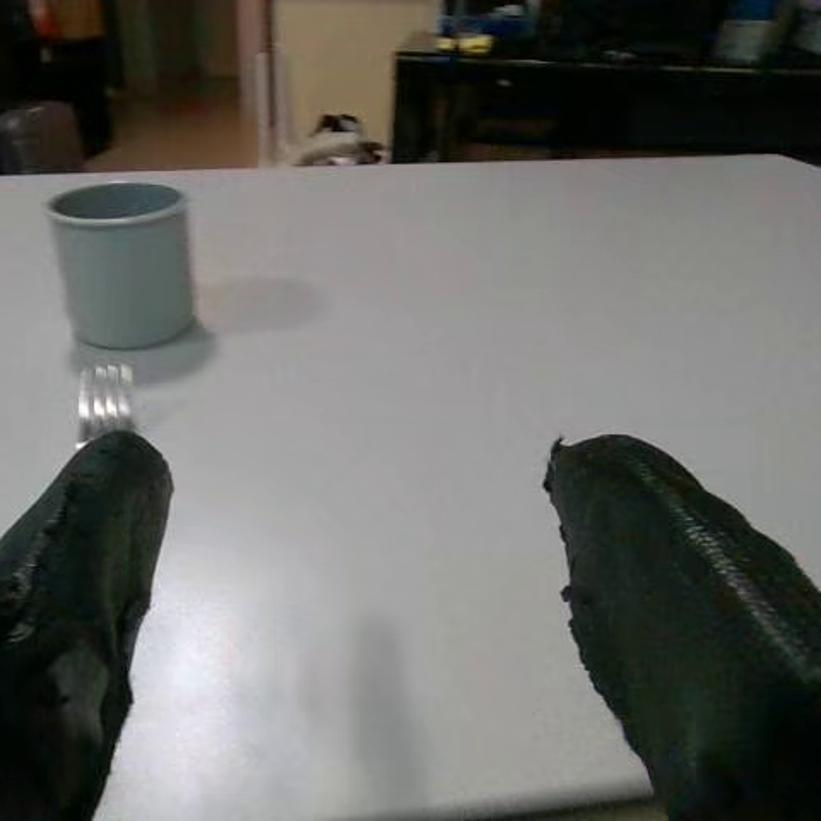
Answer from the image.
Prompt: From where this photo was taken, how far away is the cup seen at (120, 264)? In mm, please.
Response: 368 mm

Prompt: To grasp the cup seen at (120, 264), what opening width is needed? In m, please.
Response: 0.07 m

